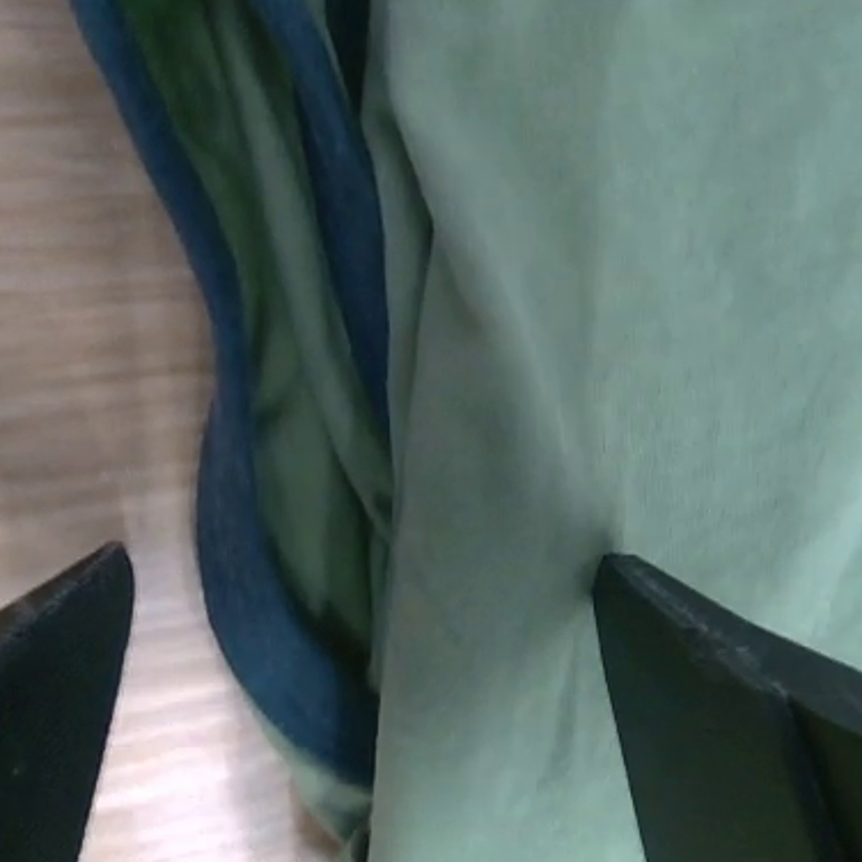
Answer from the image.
Which way should I jog the tool to line it up with the green cloth seen at <759, 317>, left or right?
=> right
Along the approach axis, how far is the green cloth seen at <759, 317> ahead of the jaws in cm?
=> 3.7
